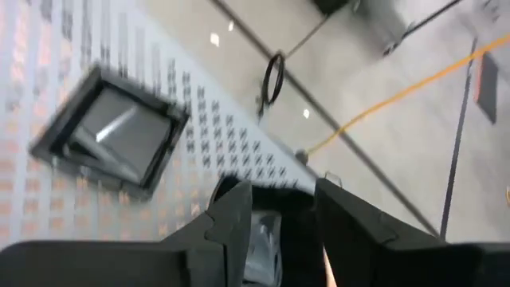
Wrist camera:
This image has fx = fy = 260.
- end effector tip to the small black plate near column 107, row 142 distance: 10.7 cm.
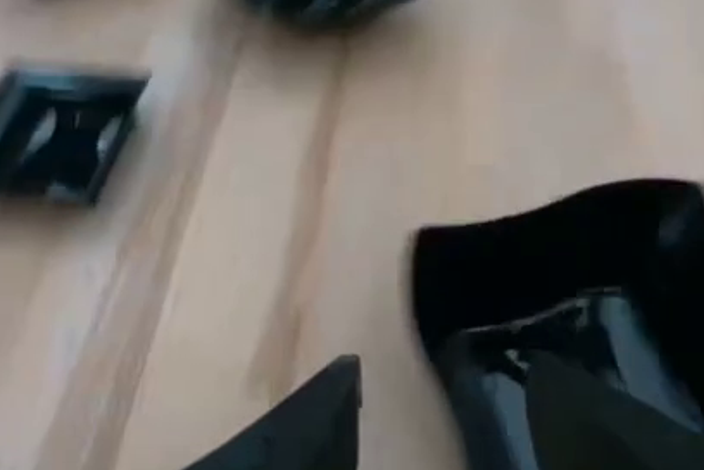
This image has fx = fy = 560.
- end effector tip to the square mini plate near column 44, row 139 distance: 18.7 cm.
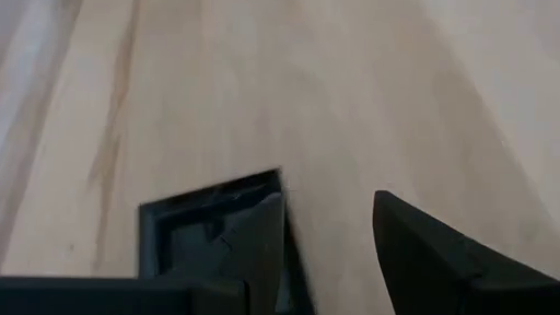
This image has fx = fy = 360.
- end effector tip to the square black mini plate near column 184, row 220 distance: 7.4 cm.
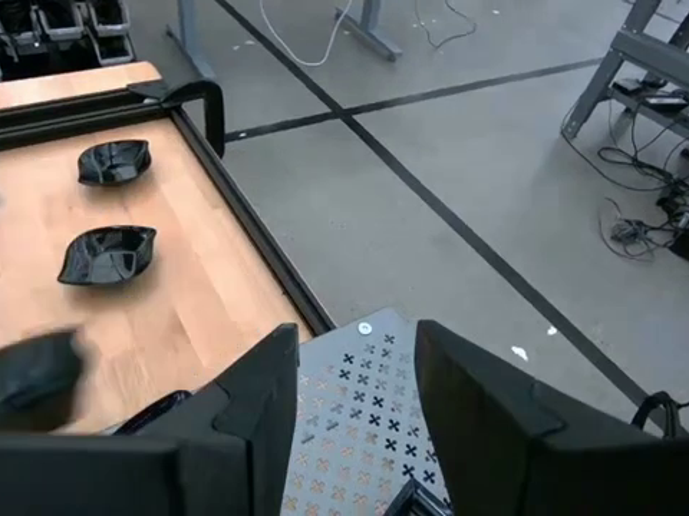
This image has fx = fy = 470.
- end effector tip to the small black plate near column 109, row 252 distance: 44.5 cm.
